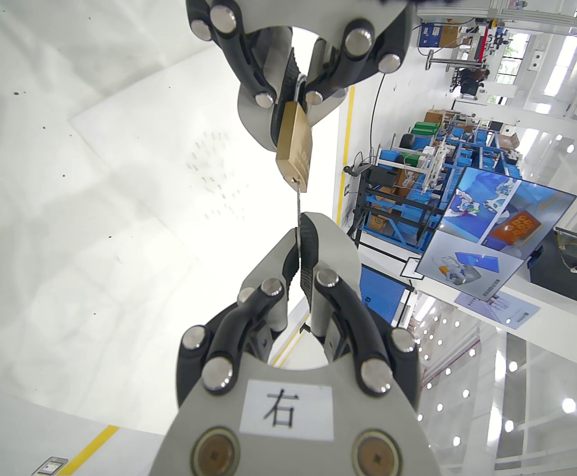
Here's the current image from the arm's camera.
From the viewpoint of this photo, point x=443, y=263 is 7.5 ft away.
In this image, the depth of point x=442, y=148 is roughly 8.7 ft.
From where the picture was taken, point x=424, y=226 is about 7.5 ft away.
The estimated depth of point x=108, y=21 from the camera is 0.4 ft.
